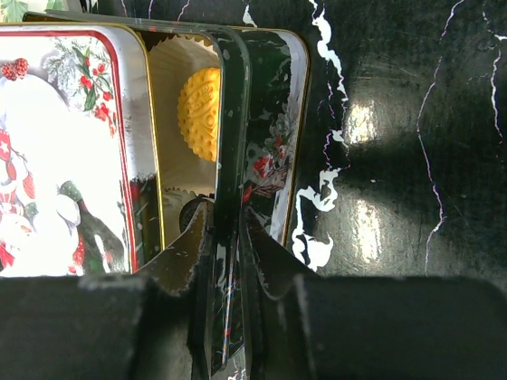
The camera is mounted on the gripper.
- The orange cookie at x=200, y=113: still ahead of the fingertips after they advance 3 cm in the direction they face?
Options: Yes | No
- Yes
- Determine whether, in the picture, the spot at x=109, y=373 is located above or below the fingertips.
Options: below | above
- below
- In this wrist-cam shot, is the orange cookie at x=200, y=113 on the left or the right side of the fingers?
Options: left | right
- left
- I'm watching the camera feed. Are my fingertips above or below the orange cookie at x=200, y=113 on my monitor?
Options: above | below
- below
